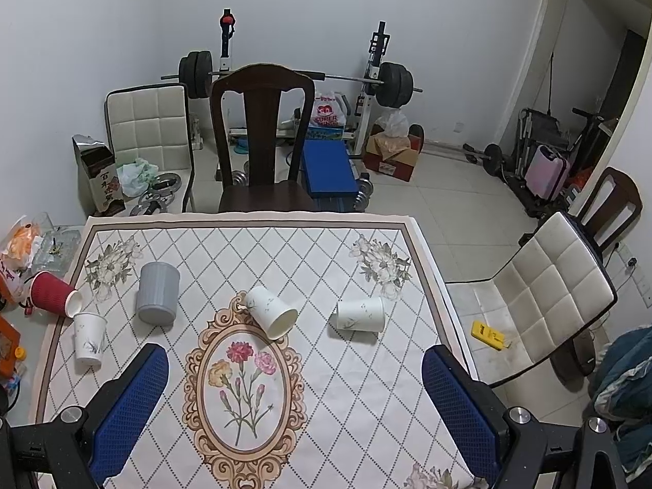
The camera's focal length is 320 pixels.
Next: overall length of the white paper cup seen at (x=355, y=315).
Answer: Approx. 91 mm.
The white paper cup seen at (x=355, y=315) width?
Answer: Approx. 59 mm.
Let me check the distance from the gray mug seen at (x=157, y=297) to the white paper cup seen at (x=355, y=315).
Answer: Approx. 367 mm.
